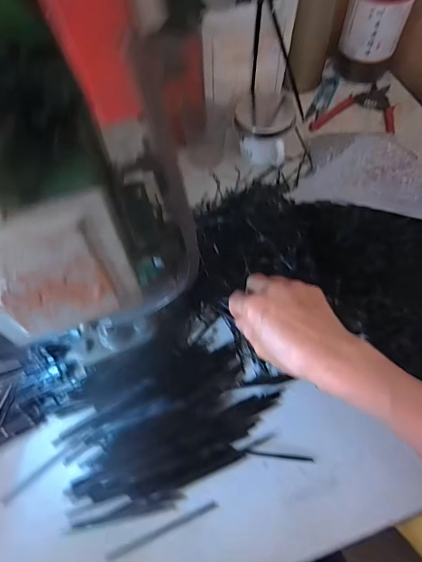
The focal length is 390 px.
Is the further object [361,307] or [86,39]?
[361,307]

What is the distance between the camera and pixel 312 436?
0.364 meters

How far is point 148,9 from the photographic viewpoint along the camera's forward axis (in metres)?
0.113

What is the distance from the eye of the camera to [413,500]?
327mm

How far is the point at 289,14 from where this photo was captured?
0.448 meters

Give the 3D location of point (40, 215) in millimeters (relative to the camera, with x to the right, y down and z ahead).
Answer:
(-74, -28, 170)

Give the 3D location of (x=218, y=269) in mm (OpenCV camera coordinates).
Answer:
(9, -13, 432)

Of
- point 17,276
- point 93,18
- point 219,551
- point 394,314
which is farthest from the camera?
point 394,314

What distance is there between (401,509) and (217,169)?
0.422 meters

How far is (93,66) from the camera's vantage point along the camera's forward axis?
0.401 ft

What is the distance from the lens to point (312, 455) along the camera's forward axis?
1.170 ft

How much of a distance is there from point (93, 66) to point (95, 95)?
10 mm

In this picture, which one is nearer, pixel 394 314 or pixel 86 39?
pixel 86 39

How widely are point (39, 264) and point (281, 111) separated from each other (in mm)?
458

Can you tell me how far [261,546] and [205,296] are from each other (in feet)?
0.765

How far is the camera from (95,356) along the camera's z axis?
1.234 ft

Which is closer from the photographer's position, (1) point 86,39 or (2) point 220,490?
(1) point 86,39

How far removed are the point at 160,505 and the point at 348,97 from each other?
57.6cm

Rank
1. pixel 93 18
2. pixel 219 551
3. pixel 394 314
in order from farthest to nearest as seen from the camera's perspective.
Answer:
pixel 394 314 > pixel 219 551 > pixel 93 18

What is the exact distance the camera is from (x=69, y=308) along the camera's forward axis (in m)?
0.236

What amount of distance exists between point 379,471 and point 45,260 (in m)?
0.328

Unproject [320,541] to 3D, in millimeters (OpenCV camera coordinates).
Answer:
(91, 217, 324)

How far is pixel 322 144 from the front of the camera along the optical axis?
1.602ft
